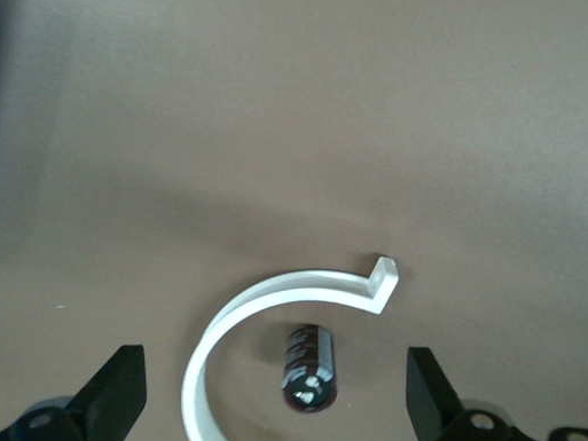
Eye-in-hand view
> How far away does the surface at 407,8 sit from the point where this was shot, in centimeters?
22.6
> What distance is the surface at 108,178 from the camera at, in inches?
10.1
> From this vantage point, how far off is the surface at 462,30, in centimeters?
22.7
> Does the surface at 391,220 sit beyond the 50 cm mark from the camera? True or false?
false
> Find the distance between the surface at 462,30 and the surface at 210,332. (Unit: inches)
8.4
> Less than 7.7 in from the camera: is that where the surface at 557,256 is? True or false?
false
